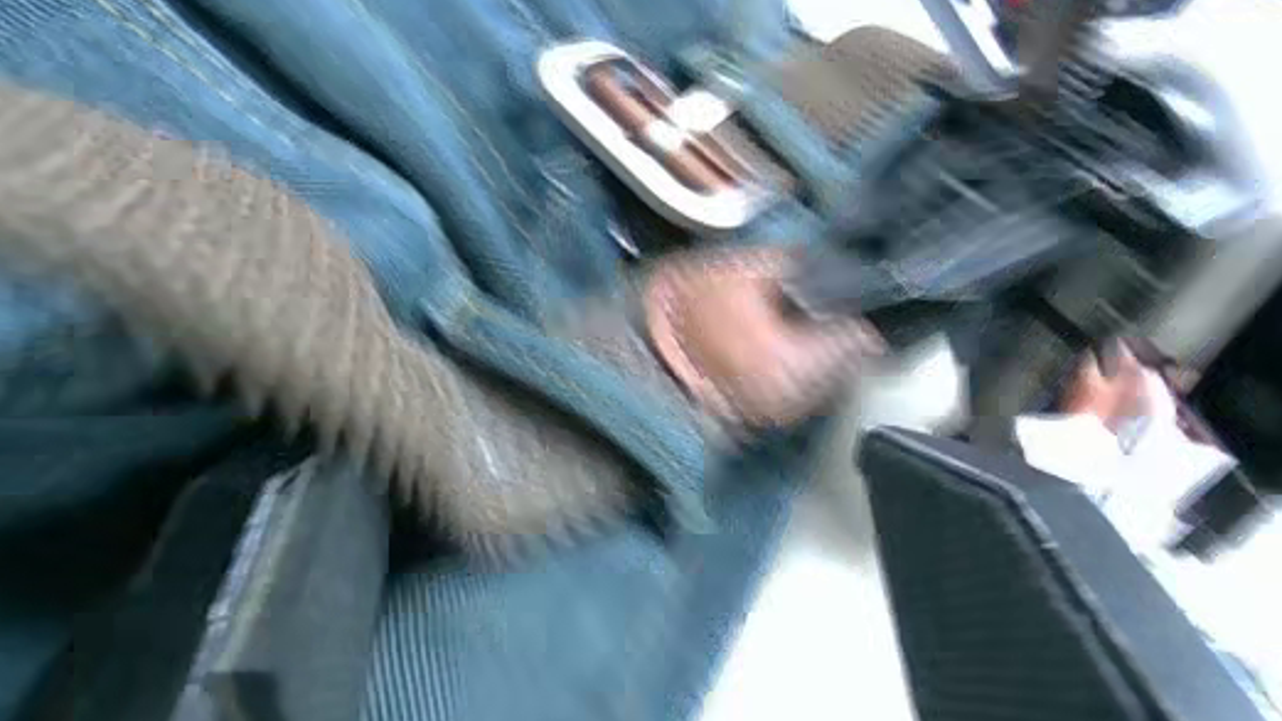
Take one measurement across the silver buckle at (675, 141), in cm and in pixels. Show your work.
Real size ~ 5.3 cm
Endpoints: (570, 41), (755, 218)
Size in the image = sqrt((755 - 570)**2 + (218 - 41)**2) = 256 px
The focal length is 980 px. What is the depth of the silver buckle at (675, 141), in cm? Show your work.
Distance from the camera = focal length * real size / size in the image = 980 * 5.3 / 256 = 20.3 cm
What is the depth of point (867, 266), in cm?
17.6
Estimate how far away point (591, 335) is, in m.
0.159
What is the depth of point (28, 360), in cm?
6.7
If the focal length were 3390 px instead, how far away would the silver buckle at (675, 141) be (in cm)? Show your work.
Distance from the camera = focal length * real size / size in the image = 3390 * 5.3 / 256 = 70.2 cm
